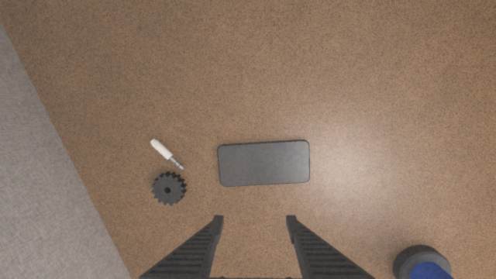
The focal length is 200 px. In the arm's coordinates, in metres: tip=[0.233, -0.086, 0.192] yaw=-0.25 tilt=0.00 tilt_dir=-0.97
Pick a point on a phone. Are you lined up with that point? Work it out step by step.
Phone: at (263, 163)
Where the gripper would land: (253, 165)
Offset right in the picture: about 0.017 m
Offset up in the picture: about 0.003 m
Picture right, in the arm's axes = (cos(yaw), sin(yaw)) = (cos(-0.25), sin(-0.25)) = (0.969, -0.247)
Picture up, in the arm's axes = (-sin(yaw), cos(yaw)) = (0.247, 0.969)
Move = offset right * picture right + offset up * picture up = 0.017 * (0.969, -0.247) + 0.003 * (0.247, 0.969) = (0.017, -0.001) m
Target = tip + move = (0.233, -0.086) + (0.017, -0.001) = (0.250, -0.087) m
Distance to move = sqrt(0.017^2 + (-0.001)^2) = 0.017 m
Lined up (within 0.02 m)? 0.017 < 0.02, so yes
